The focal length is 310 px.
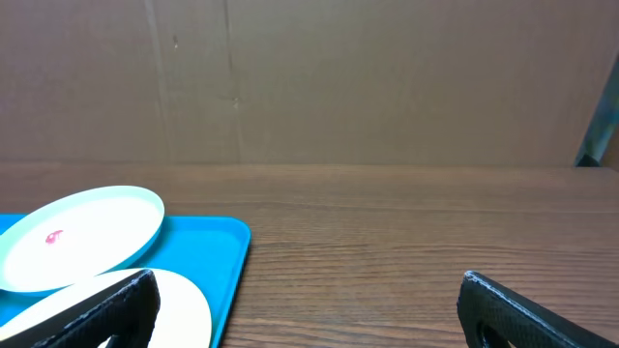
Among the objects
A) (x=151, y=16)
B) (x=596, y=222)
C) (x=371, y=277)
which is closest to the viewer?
(x=371, y=277)

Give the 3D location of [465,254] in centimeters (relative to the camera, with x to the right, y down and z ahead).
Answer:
(19.3, 10.0, 37.9)

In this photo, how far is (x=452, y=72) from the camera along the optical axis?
546mm

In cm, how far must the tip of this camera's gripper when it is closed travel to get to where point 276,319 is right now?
23.2

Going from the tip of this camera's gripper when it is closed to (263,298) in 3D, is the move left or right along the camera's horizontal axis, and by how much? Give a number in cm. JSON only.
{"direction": "left", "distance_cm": 4.4}

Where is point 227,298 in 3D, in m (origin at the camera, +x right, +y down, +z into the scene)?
(-0.078, 0.125, 0.310)

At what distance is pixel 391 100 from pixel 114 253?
1.618 feet

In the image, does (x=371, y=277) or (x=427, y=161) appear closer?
(x=371, y=277)

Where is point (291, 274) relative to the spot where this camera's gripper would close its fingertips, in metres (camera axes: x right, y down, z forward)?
(-0.017, 0.080, 0.260)

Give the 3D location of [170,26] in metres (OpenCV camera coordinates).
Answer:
(-0.238, -0.257, 0.546)

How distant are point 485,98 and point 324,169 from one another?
318 mm

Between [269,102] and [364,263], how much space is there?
0.355 metres

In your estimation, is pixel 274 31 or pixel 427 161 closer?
pixel 274 31

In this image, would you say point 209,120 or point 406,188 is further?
point 209,120

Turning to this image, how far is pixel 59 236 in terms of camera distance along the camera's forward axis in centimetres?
40.0

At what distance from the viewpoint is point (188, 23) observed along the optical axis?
1.780ft

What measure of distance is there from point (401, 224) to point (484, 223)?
0.116m

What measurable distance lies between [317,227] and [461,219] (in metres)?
0.206

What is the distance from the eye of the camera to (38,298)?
0.323 meters

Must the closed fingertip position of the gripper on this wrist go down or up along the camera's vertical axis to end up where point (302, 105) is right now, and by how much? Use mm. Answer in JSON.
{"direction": "up", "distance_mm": 161}

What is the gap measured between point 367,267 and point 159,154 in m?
0.501

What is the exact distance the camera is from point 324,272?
1.172 feet

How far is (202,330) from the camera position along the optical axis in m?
0.264

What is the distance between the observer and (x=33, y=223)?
40.3cm

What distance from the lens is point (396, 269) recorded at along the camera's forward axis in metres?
0.359

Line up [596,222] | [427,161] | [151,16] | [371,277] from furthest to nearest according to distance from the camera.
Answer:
[427,161], [151,16], [596,222], [371,277]

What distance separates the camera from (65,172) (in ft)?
2.036
